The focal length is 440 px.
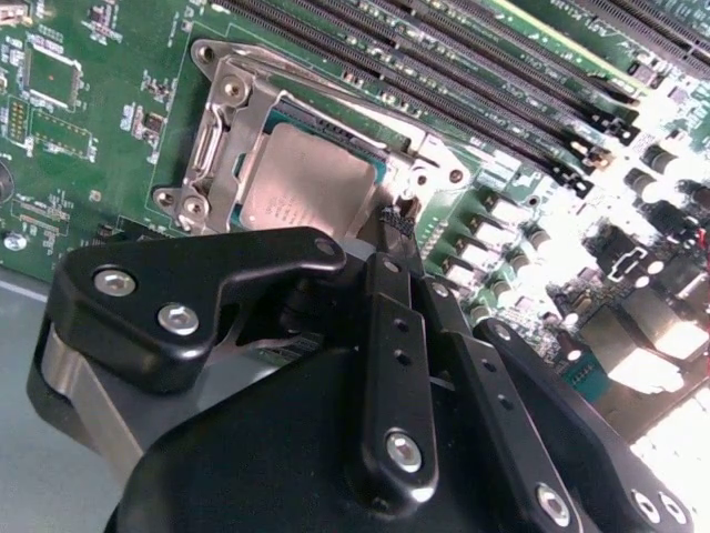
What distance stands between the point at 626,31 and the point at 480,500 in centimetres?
14.2

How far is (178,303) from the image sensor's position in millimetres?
76

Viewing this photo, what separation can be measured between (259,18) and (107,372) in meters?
0.11

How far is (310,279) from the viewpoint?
0.11 m

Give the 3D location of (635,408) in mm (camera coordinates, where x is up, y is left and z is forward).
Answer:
(-62, -120, 186)

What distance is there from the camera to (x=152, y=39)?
0.14m

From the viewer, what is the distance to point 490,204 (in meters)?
0.16

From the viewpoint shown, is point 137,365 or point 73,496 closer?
point 137,365

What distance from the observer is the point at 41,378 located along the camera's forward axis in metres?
0.08

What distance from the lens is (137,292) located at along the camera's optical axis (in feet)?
0.24

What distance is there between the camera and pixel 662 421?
6.85 inches

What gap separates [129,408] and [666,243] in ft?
0.64

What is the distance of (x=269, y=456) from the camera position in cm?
6.3

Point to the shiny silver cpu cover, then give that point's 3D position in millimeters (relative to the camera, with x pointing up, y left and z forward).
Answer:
[216, 133], at (44, 47, 149)

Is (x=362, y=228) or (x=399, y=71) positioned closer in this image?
(x=399, y=71)

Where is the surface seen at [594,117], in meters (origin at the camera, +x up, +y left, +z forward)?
(0.049, -0.080, 0.144)

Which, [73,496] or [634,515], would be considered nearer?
[634,515]

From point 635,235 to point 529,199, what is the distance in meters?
0.05
